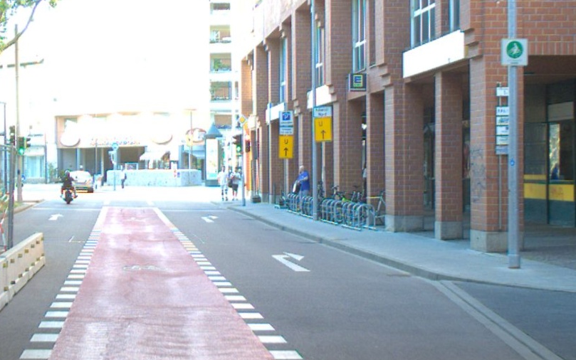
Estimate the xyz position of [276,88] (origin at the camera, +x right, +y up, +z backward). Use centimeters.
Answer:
(-55, 410, -5425)

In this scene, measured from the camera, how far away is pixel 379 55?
100 ft

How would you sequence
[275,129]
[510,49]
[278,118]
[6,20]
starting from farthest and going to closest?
[275,129] > [6,20] > [278,118] > [510,49]

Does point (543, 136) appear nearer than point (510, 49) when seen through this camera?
No

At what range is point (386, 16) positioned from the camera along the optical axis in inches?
1179

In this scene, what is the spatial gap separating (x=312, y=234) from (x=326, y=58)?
356 inches

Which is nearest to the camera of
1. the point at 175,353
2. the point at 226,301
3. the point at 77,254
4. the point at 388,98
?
the point at 175,353

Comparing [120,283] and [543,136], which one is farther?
[543,136]

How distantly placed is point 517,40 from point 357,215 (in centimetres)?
1366

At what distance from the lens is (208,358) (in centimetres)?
994

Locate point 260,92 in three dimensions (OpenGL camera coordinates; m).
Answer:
(-1.40, 4.18, -57.82)

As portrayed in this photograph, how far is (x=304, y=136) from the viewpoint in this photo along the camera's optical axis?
44.8 metres

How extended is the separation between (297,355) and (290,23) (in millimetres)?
39098

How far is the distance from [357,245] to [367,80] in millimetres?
10270

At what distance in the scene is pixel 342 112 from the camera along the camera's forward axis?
37.4 metres

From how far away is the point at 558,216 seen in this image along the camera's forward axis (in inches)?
1201

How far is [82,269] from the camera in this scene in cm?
1897

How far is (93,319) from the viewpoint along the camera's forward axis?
489 inches

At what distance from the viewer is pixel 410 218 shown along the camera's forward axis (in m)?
29.9

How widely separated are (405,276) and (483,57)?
19.9 feet

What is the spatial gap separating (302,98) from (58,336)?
112 feet

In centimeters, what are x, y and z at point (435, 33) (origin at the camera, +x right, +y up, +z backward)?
(340, 324, -2705)
